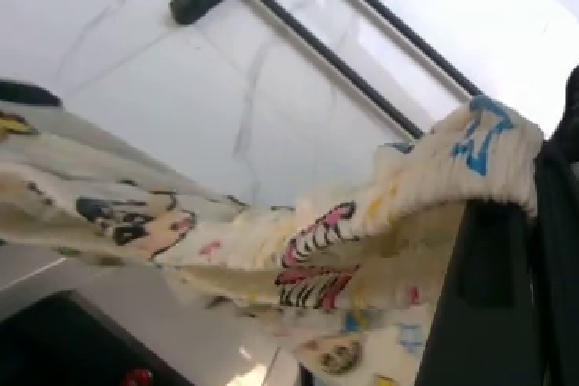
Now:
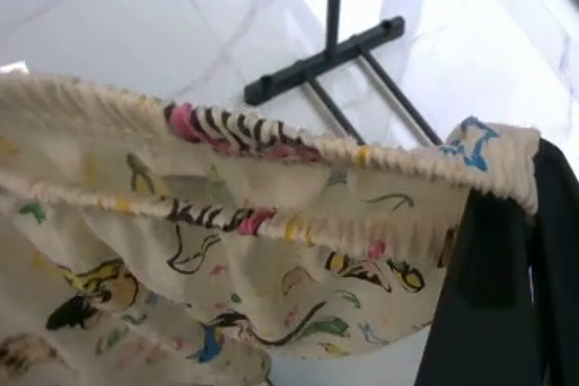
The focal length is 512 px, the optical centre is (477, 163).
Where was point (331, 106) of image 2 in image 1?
[279, 12]
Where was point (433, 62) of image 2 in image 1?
out of view
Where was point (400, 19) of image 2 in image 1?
out of view
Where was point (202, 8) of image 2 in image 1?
out of view
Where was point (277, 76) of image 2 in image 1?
out of view
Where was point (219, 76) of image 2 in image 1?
out of view
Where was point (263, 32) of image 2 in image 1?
out of view
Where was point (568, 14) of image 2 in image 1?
out of view
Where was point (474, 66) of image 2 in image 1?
out of view
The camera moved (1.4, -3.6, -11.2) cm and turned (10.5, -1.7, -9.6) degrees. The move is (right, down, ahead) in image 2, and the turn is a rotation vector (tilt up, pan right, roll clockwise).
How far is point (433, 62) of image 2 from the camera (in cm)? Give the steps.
Same point in image 1: out of view, so can't triangulate
Estimated depth: about 120.4 cm
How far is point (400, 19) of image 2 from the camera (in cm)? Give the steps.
Same point in image 1: out of view, so can't triangulate
Estimated depth: about 118.9 cm
